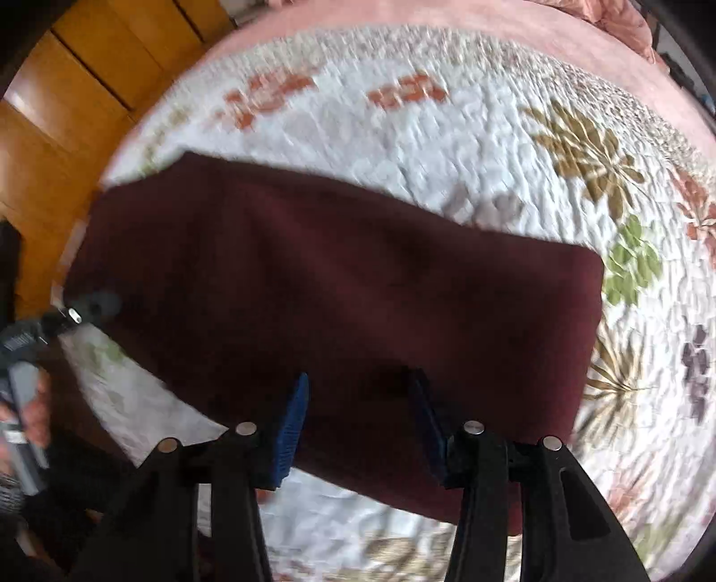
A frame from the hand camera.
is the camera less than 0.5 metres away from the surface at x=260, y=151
Yes
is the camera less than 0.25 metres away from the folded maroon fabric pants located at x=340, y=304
Yes
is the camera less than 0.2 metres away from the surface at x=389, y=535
Yes
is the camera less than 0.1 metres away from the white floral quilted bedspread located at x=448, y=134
No
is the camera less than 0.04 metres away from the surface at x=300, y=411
No
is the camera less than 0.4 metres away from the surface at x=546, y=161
Yes
